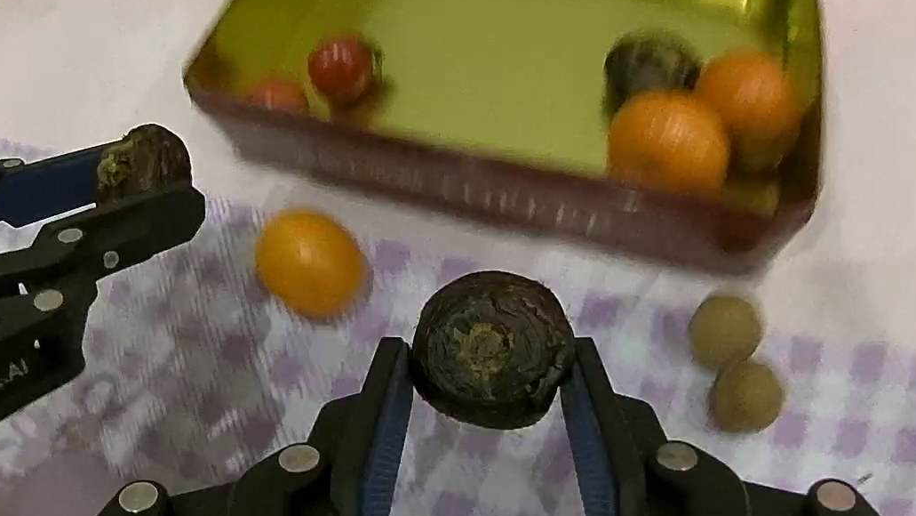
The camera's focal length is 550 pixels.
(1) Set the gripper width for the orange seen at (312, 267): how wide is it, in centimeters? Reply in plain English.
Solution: The true width of the orange seen at (312, 267) is 4 cm.
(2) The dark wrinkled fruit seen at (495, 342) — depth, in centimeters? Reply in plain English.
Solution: From where the picture was taken, the dark wrinkled fruit seen at (495, 342) is about 11 cm away.
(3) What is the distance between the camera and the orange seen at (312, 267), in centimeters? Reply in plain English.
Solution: Measured from the camera, the orange seen at (312, 267) is 18 cm away.
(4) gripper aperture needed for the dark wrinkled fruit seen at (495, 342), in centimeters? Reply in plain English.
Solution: To fit around the dark wrinkled fruit seen at (495, 342), the fingers should spread 3 cm.
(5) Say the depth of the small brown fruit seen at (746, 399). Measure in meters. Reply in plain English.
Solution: The small brown fruit seen at (746, 399) sits 0.14 m from the camera.
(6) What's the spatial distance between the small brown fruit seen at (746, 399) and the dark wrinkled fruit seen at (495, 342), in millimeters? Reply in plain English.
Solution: The distance of the small brown fruit seen at (746, 399) from the dark wrinkled fruit seen at (495, 342) is about 90 mm.
